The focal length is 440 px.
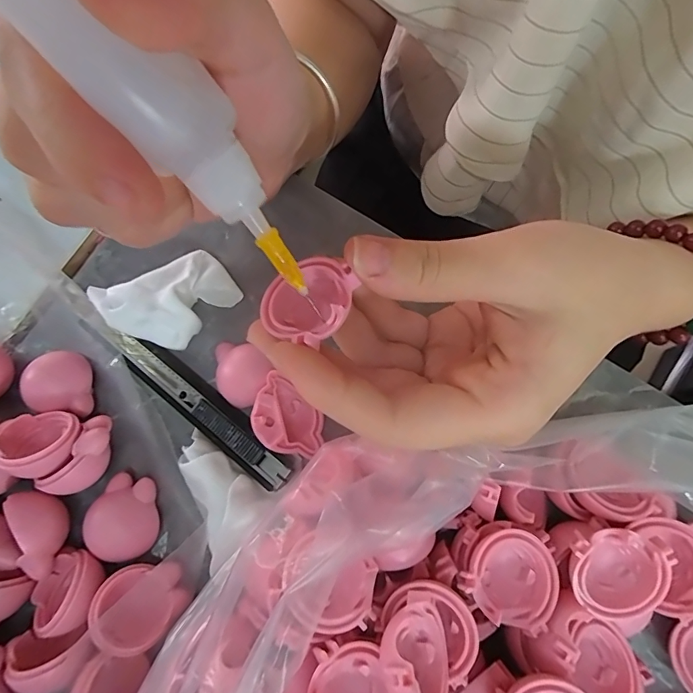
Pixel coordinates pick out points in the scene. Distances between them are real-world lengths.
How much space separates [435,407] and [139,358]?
0.438 feet

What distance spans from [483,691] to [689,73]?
0.233 metres

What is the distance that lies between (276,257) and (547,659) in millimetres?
150

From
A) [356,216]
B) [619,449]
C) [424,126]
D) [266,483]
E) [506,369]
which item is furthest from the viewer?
[424,126]

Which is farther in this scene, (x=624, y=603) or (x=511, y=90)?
(x=511, y=90)

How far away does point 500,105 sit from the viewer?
0.643 feet

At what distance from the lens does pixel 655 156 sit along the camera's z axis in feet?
0.687

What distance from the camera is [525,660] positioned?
148 mm

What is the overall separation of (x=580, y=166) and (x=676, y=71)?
7.1cm

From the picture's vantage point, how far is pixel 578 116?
22.8 centimetres

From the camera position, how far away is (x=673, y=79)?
0.176 meters

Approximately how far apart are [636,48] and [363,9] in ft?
0.576

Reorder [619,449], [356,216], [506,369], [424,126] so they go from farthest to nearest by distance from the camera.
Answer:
[424,126]
[356,216]
[619,449]
[506,369]

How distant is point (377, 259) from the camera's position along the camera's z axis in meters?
0.133

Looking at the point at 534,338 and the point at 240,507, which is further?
the point at 240,507

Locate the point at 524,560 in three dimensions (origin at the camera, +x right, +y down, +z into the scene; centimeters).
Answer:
(6.1, 7.3, 15.2)

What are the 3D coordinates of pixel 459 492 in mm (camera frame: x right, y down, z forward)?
(35, 45, 136)

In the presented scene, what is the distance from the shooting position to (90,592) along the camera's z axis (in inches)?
6.49

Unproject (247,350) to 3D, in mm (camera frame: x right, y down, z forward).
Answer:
(-43, 2, 191)

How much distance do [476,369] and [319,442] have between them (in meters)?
0.073

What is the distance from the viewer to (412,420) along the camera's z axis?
126 millimetres

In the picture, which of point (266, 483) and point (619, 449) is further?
point (266, 483)

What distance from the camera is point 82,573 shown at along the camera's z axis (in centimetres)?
16.7
